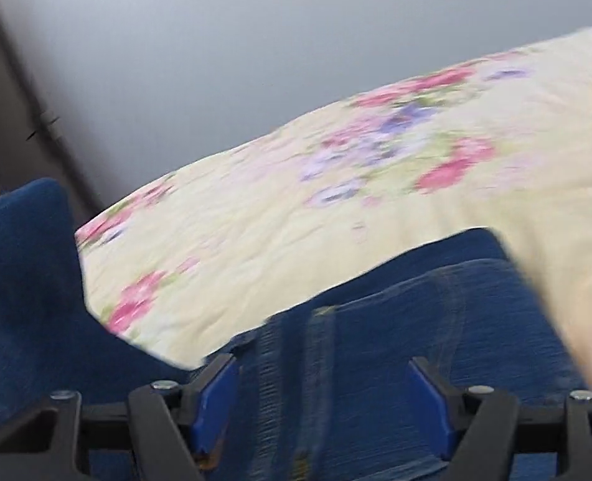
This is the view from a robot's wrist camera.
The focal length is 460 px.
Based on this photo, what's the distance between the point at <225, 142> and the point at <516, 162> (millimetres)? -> 2048 millimetres
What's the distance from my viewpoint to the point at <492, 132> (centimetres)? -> 51.4 centimetres
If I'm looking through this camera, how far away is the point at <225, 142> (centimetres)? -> 234.3 centimetres
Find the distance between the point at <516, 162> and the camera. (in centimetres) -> 42.6 centimetres
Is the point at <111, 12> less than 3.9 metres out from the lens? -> yes
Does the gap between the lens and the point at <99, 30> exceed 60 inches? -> yes
